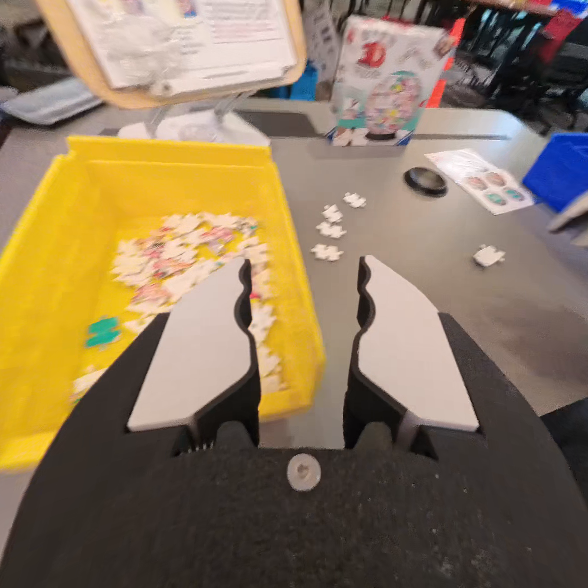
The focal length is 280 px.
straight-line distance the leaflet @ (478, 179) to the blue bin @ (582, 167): 16 centimeters
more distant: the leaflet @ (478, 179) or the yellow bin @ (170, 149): the leaflet
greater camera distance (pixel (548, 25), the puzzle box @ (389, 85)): pixel (548, 25)
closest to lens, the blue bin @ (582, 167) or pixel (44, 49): the blue bin @ (582, 167)
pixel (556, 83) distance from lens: 217 centimeters
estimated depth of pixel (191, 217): 38 centimeters
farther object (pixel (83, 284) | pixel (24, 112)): pixel (24, 112)
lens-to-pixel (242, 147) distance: 33 centimeters
